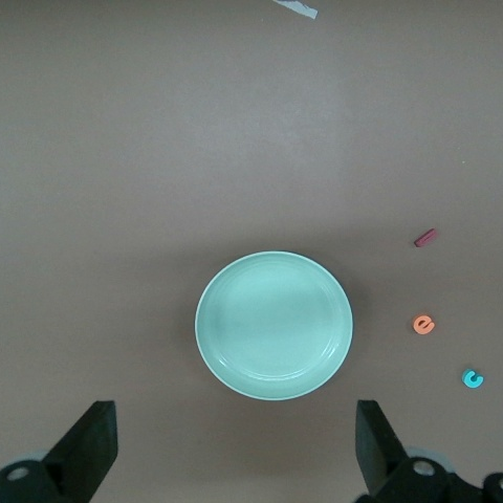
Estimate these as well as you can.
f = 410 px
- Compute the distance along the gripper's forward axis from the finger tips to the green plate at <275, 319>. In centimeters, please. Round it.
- about 36 centimeters
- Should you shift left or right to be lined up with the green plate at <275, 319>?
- right
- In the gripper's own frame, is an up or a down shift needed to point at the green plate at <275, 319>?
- down
